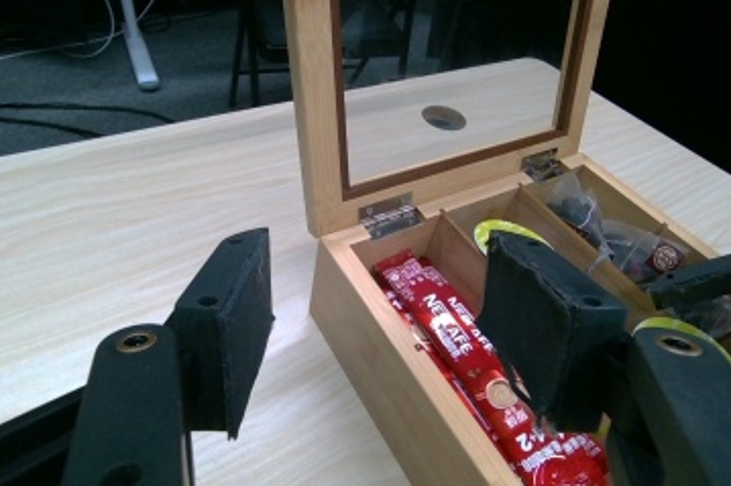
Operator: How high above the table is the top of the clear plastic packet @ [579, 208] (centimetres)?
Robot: 8 centimeters
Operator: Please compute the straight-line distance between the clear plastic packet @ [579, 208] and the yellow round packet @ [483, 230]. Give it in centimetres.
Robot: 8 centimeters
